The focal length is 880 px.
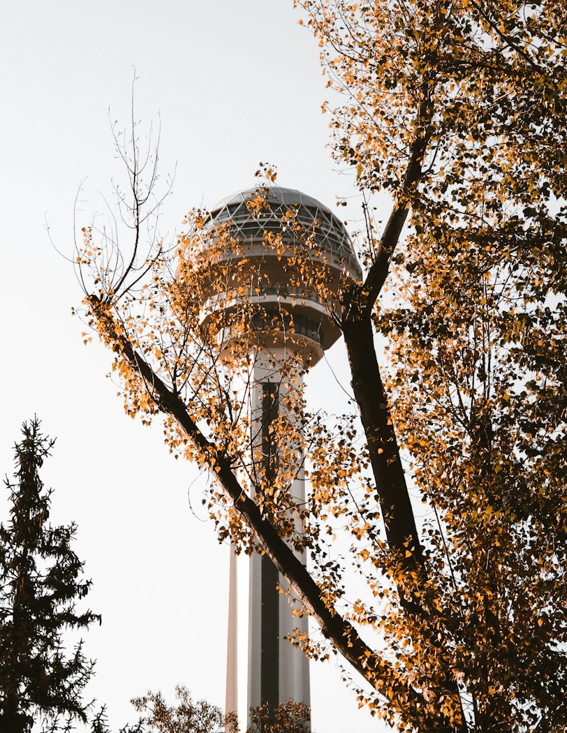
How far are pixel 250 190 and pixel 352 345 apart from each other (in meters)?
43.4

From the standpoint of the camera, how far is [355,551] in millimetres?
8380

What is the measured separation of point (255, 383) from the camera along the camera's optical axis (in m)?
11.1

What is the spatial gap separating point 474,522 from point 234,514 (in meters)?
2.38

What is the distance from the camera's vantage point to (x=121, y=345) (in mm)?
8942

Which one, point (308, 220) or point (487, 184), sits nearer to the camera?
point (487, 184)

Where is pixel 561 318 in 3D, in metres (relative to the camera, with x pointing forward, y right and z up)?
(7.33, 2.28, 0.39)

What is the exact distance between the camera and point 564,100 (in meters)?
7.26

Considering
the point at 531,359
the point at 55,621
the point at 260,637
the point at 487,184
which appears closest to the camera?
the point at 531,359

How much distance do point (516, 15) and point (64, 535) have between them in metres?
16.1

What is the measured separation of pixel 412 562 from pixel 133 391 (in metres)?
3.27

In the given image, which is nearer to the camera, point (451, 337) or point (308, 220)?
point (451, 337)

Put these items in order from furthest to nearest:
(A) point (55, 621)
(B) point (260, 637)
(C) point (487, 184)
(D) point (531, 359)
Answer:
(B) point (260, 637) > (A) point (55, 621) > (C) point (487, 184) > (D) point (531, 359)

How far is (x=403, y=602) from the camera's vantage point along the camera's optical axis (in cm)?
784

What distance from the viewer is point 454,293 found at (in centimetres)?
802

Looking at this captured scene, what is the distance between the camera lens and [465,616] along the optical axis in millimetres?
7837

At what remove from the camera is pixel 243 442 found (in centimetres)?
900

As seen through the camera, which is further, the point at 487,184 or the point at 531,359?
the point at 487,184

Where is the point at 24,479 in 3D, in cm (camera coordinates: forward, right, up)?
(2121, -627, -273)

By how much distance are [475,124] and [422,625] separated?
14.5ft

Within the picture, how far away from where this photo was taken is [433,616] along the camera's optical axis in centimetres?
761

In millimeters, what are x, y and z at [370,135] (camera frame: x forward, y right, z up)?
(9567, 927, 2471)

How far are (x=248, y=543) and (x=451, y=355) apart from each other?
2900 mm
